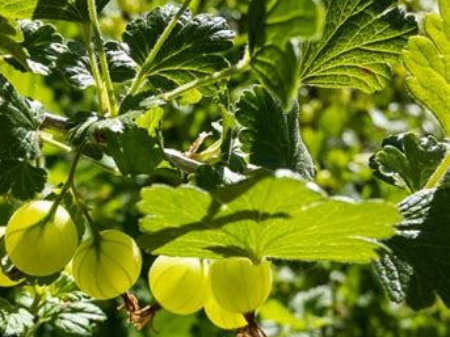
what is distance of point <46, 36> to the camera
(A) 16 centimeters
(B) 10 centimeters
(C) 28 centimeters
(C) 28 centimeters
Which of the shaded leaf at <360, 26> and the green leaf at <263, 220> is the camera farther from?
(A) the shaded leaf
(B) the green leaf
(A) the shaded leaf
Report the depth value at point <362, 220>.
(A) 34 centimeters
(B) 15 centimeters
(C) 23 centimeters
(C) 23 centimeters
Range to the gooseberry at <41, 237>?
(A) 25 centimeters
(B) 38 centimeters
(A) 25 centimeters
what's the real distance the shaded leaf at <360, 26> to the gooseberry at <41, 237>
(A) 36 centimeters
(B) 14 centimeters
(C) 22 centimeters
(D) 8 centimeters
(D) 8 centimeters
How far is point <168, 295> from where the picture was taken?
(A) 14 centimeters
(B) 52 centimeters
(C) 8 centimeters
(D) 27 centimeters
(D) 27 centimeters
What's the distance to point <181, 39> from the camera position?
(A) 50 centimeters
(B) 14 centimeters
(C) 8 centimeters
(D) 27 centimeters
(D) 27 centimeters
